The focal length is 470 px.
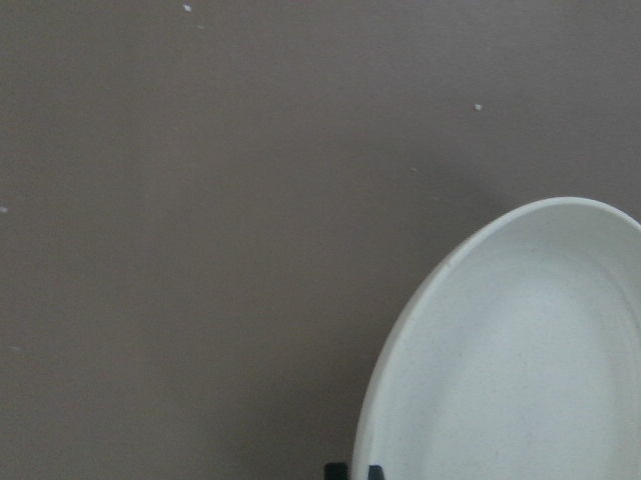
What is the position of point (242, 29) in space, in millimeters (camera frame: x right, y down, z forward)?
(-39, -108, 236)

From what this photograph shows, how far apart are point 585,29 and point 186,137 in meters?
0.233

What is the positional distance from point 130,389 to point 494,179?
0.707 feet

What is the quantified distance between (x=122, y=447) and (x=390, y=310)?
0.474 ft

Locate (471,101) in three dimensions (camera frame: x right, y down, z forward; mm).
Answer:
(83, -78, 256)

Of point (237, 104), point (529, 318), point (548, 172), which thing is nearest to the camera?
point (529, 318)

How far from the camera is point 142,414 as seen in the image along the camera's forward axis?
0.715ft

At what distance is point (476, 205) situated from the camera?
255 mm

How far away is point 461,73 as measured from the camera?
0.255 meters

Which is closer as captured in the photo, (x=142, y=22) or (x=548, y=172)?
(x=142, y=22)

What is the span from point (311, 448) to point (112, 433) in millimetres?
94

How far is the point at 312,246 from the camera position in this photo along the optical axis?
0.239m

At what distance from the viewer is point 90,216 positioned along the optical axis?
0.714 ft

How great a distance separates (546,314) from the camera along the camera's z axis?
214mm

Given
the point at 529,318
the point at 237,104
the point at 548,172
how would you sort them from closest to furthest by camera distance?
the point at 529,318
the point at 237,104
the point at 548,172

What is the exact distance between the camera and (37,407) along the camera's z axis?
21.1 cm

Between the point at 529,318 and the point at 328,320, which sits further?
the point at 328,320

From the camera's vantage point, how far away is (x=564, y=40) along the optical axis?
0.265 m

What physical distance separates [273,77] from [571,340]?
0.636 feet

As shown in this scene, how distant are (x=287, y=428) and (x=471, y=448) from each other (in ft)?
0.284

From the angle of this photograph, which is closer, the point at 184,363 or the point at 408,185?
the point at 184,363

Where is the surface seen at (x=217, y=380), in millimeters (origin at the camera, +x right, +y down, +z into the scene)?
(-50, 67, 225)

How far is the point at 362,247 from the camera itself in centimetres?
24.3
